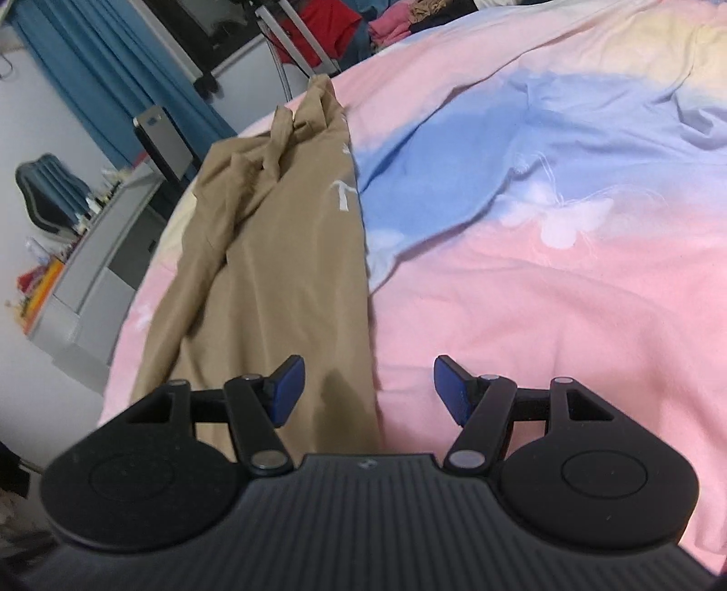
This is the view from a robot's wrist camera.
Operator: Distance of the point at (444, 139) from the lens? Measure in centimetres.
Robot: Close to 29.1 centimetres.
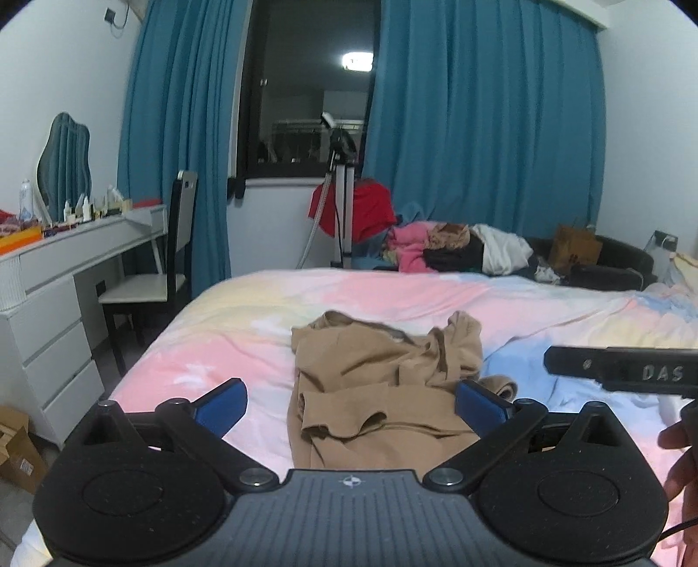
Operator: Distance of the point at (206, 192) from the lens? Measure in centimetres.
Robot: Close to 152.8 centimetres.
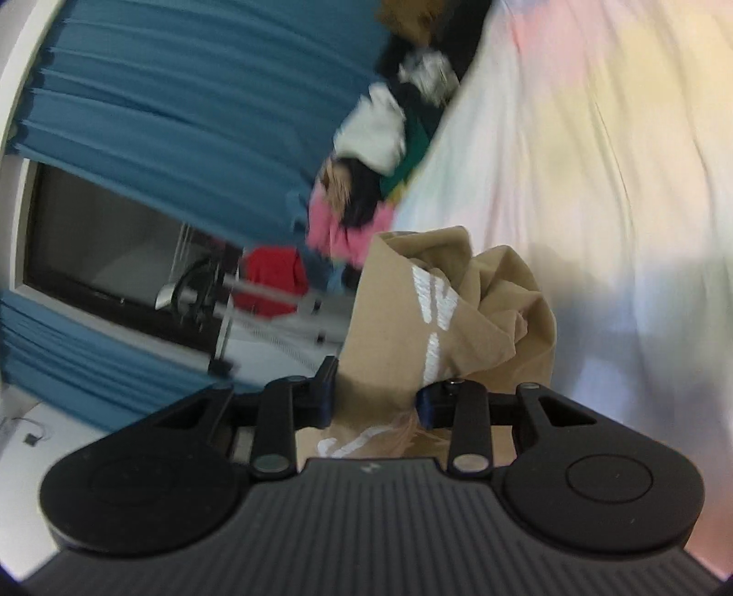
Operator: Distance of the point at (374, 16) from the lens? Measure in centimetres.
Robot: Close to 120.8 centimetres.
